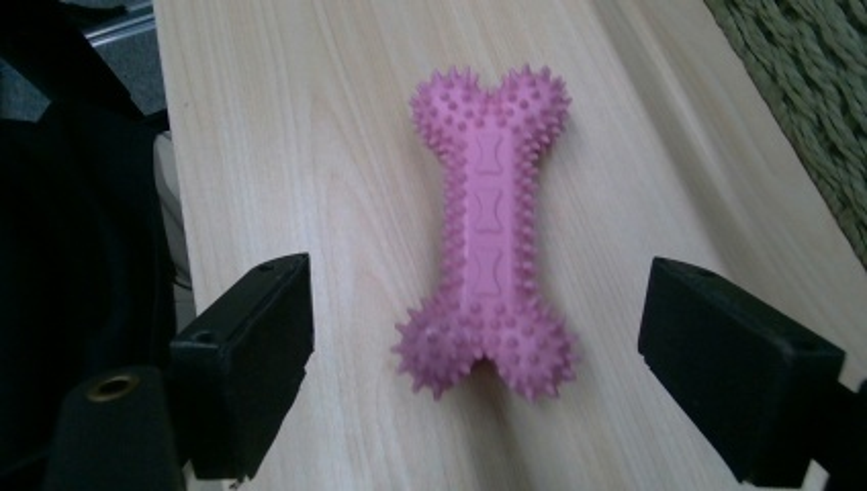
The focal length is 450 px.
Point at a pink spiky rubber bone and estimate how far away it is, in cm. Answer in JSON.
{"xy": [485, 318], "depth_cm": 13.7}
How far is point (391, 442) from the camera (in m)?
0.156
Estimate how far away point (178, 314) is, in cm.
26.6
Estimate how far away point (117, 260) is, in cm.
25.0
